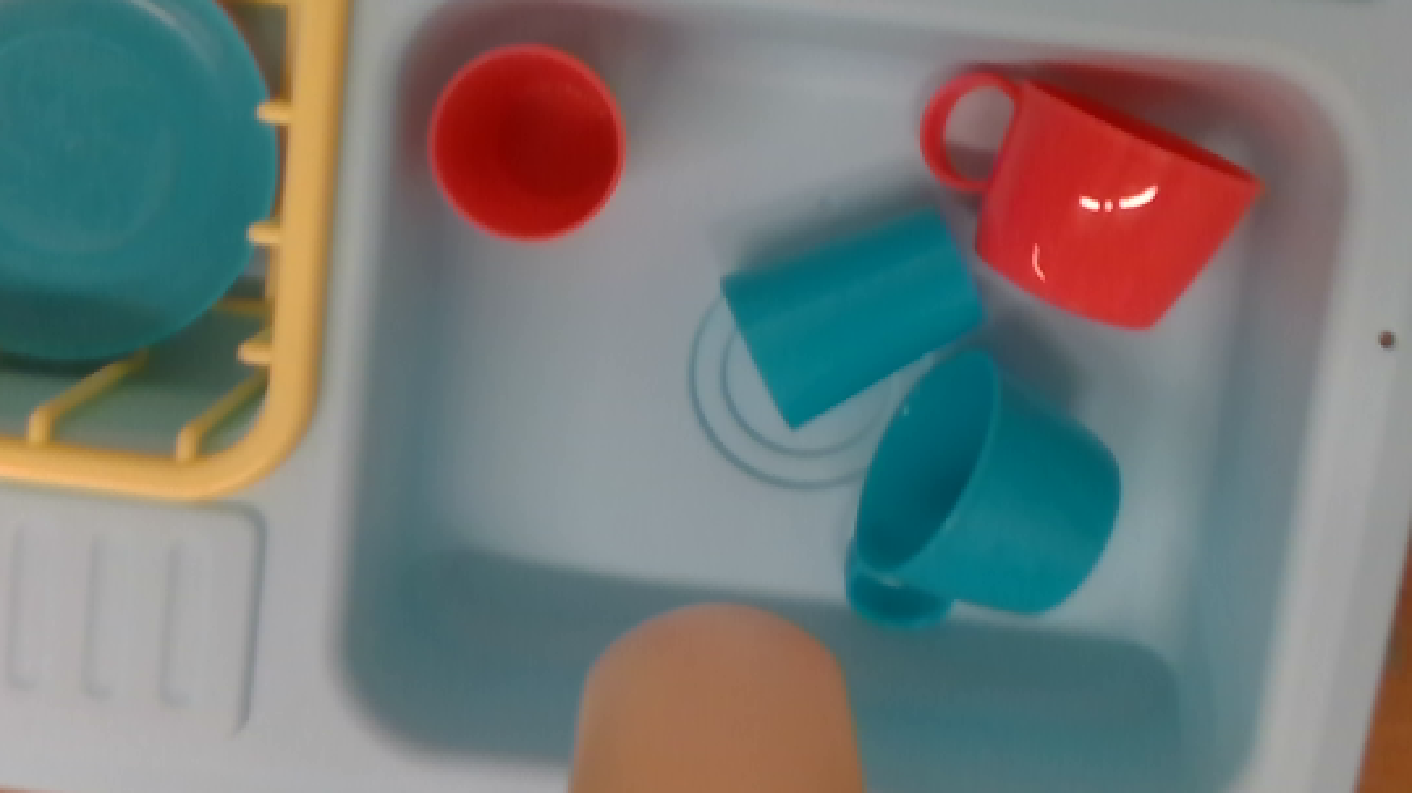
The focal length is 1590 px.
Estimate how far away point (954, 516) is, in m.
0.339
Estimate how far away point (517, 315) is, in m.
0.392
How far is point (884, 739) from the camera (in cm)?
37.4
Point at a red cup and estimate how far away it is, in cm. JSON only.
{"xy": [1109, 210], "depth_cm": 34.3}
